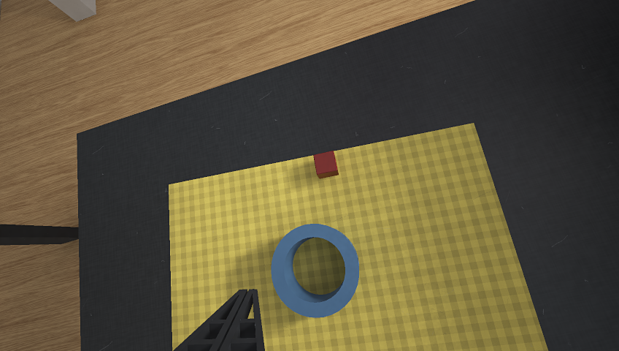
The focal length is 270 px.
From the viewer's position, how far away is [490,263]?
345 millimetres

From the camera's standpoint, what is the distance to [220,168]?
1.446ft

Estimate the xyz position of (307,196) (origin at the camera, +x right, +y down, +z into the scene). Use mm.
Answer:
(-3, 31, 405)

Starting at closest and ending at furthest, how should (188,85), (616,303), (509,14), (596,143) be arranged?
1. (616,303)
2. (596,143)
3. (509,14)
4. (188,85)

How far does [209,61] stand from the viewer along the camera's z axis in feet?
4.72

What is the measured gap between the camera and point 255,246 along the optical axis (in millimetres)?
402

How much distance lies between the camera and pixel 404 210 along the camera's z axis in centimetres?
37.7

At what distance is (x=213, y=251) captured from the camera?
41.1 centimetres

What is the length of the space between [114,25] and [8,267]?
4.633ft

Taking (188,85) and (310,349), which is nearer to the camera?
(310,349)

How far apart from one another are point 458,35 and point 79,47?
206.7 centimetres

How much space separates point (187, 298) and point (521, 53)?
1.977ft

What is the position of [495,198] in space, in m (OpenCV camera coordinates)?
(0.244, 0.030, 0.360)

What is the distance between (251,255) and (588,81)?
526 mm

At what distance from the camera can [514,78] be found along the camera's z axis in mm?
391

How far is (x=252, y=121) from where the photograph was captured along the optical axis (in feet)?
1.48

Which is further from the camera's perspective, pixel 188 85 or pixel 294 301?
pixel 188 85
